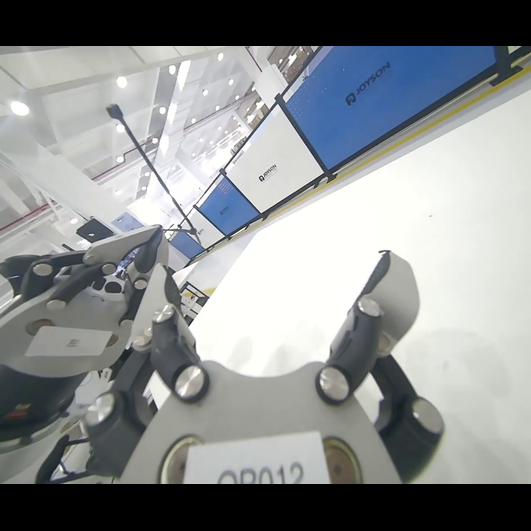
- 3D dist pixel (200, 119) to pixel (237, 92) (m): 1.70
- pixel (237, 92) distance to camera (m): 6.91
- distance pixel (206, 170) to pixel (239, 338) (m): 8.07
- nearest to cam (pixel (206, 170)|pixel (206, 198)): pixel (206, 198)
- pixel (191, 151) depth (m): 6.90
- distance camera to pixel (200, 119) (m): 6.75
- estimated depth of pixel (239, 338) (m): 0.34
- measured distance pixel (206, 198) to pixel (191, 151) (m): 4.55
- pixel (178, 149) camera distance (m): 6.70
